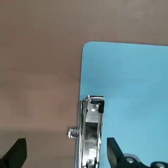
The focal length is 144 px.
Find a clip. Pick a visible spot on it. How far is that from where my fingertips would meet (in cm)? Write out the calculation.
Where the fingertips would meet: pixel (67, 139), depth: about 15.6 cm
Clip: pixel (90, 133), depth: about 17.0 cm
Forward = object depth - fingertip depth = 17.0 - 15.6 = 1.4 cm
Right of the fingertips: about 2.7 cm
Down from the fingertips: about -0.2 cm
Straight-line distance = sqrt(forward^2 + right^2 + down^2) = sqrt(1.4^2 + 2.7^2 + (-0.2)^2) = 3.0 cm
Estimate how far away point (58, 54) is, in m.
0.16
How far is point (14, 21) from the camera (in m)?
0.16
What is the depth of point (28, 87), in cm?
16.7
